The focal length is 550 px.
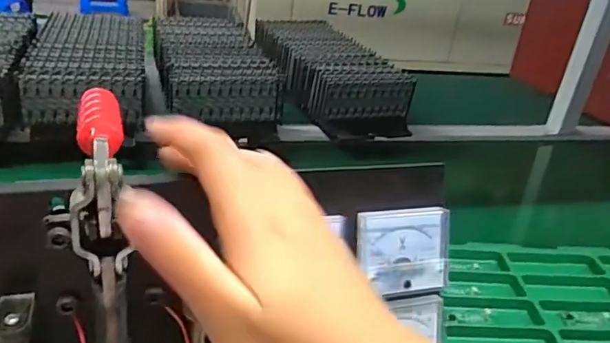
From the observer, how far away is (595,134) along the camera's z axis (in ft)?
3.635

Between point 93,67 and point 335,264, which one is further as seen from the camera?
point 93,67

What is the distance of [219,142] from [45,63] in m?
0.675

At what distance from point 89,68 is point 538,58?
38.44 inches

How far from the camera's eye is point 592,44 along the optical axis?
1.025 m

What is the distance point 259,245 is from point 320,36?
966 millimetres

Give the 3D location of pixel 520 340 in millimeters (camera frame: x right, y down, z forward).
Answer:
(216, 169, 552)

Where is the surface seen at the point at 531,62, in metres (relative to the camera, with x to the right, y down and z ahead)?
(0.530, -0.256, 1.292)

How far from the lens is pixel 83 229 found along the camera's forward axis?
22.6 centimetres

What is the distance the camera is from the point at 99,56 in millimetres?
851

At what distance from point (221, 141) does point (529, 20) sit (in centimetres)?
132.1

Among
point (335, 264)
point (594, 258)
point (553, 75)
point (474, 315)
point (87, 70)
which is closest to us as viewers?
point (335, 264)

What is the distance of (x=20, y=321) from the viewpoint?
25.8cm

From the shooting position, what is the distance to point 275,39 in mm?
1078

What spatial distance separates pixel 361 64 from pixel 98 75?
17.48 inches

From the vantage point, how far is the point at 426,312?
39.5cm

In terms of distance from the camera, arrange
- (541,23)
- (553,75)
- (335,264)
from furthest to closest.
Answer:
(541,23) > (553,75) > (335,264)

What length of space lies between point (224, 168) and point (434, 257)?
0.212 metres

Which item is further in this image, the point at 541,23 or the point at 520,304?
the point at 541,23

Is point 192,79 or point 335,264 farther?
point 192,79

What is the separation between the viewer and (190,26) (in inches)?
42.60

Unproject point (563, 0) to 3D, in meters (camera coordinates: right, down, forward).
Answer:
(0.565, -0.374, 1.205)

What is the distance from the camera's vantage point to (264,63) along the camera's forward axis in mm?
917
